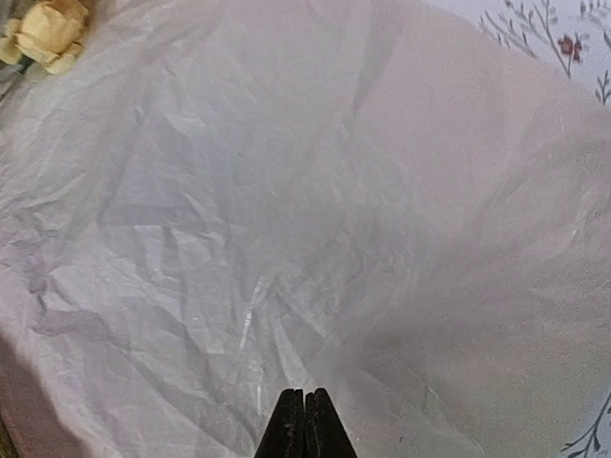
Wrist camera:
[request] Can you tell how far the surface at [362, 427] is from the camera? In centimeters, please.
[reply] Around 11 cm.
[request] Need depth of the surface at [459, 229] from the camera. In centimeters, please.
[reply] Around 11 cm.
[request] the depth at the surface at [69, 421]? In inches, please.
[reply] Around 4 in.
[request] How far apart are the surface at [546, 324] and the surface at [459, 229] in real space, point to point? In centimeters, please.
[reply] Around 5 cm.
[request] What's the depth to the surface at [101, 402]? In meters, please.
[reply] Around 0.11 m.
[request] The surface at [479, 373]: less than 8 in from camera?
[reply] Yes.
